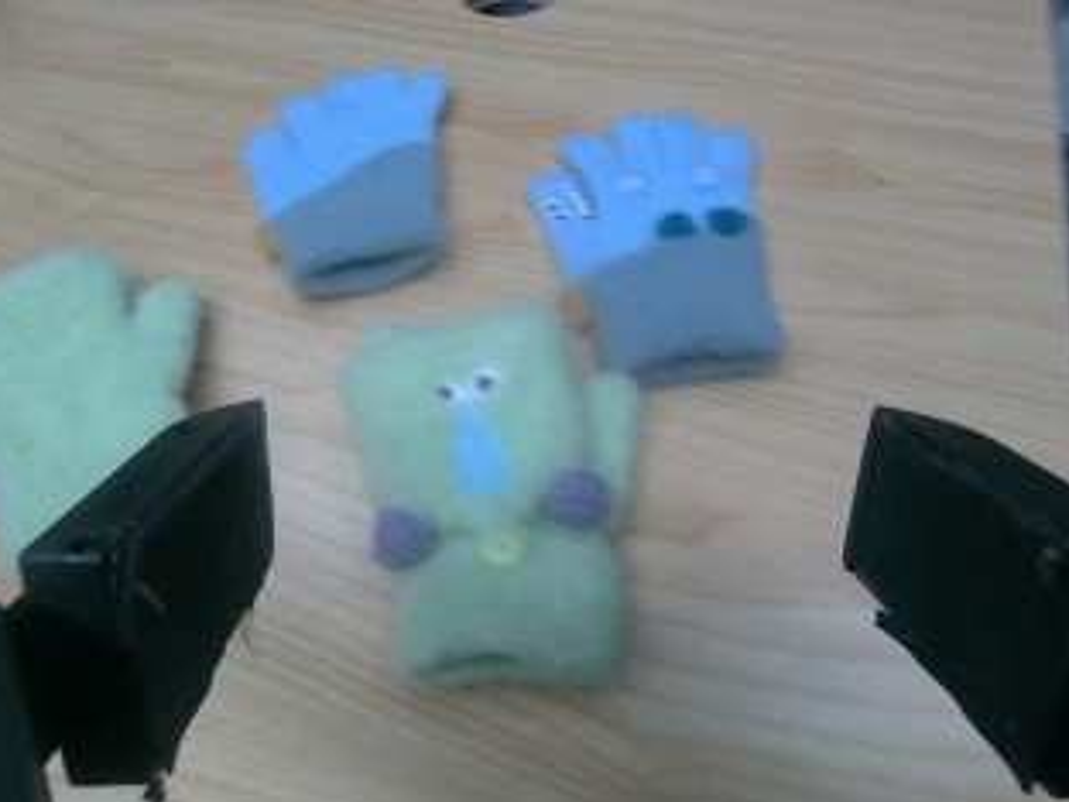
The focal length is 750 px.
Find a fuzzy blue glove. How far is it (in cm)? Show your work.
Location: (344, 166)
Edges: (257, 202), (436, 169)
Size in pixels = sqrt((436 - 257)^2 + (202 - 169)^2) = 182 px
Real size: about 7.1 cm
Depth = focal length * real size / size in pixels = 750 * 7.1 / 182 = 29.3 cm
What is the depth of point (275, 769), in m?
0.179
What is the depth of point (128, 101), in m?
0.346
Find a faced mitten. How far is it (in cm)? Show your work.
Location: (498, 436)
Edges: (489, 313), (489, 683)
Size in pixels = 683 - 313 = 370 px
Real size: about 10.3 cm
Depth = focal length * real size / size in pixels = 750 * 10.3 / 370 = 20.9 cm
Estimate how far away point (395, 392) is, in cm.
21.0
